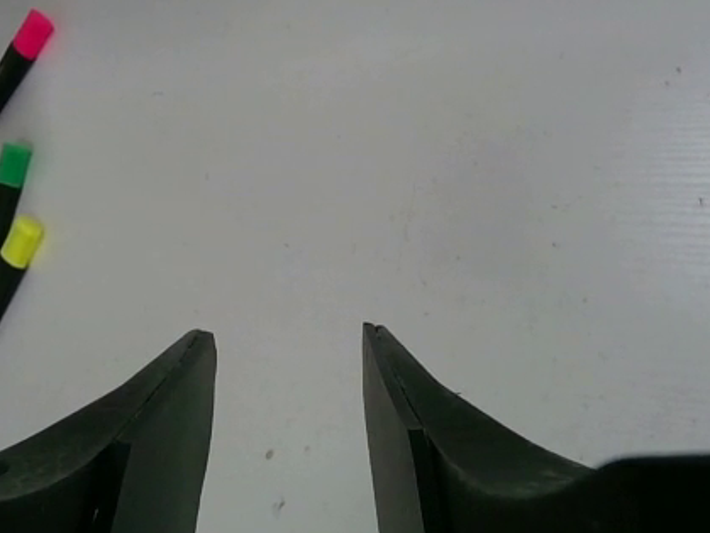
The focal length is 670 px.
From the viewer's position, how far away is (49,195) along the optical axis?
0.49m

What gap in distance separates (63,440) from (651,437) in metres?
0.25

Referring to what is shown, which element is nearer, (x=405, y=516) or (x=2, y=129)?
(x=405, y=516)

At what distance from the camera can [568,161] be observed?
0.31 m

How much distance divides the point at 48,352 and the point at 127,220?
115 millimetres

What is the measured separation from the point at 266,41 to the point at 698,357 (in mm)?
291

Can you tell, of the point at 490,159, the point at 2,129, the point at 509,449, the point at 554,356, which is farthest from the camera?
the point at 2,129

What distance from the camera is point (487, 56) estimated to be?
0.34 meters

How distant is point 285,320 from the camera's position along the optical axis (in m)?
0.37

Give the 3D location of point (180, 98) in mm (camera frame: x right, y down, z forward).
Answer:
(-116, -111, 436)

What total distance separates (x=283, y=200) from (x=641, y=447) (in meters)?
0.22

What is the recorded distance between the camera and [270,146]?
393 mm

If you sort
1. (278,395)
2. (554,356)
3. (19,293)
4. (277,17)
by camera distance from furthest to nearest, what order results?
(19,293), (277,17), (278,395), (554,356)

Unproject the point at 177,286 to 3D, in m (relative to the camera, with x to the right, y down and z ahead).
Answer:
(-0.111, 0.013, 0.413)

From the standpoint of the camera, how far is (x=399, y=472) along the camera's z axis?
0.285ft

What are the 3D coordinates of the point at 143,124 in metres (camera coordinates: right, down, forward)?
(-0.146, -0.098, 0.450)

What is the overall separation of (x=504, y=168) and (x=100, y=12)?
34.6cm

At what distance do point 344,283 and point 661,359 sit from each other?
15.3 centimetres

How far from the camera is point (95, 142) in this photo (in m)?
0.47

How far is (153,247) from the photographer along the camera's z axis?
42.8 cm

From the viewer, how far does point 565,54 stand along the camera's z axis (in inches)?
12.46

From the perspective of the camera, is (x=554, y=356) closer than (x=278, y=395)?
Yes

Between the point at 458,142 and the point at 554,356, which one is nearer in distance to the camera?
the point at 554,356
